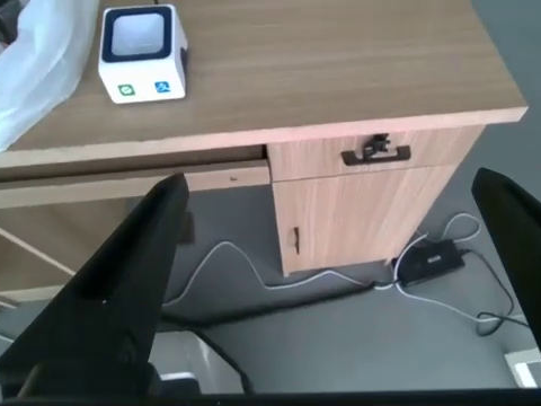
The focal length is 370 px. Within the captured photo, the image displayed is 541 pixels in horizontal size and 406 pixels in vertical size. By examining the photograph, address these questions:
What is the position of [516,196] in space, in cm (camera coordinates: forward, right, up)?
(9.8, 7.0, 0.2)

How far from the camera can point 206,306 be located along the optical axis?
1.027 meters

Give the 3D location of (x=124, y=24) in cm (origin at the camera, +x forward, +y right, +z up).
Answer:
(48.4, -18.6, 23.0)

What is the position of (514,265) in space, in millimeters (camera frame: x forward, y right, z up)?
(96, 68, -17)

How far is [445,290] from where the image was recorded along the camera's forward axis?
1060 mm

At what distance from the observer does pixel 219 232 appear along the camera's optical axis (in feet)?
3.619

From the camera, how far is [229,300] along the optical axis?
1031mm

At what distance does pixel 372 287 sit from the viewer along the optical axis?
1069 millimetres

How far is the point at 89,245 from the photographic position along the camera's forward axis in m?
1.050

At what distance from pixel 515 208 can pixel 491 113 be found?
471 mm

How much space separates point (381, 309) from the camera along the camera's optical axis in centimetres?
104.5

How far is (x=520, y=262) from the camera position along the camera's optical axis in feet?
0.311

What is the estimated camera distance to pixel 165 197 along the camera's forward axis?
0.109 meters
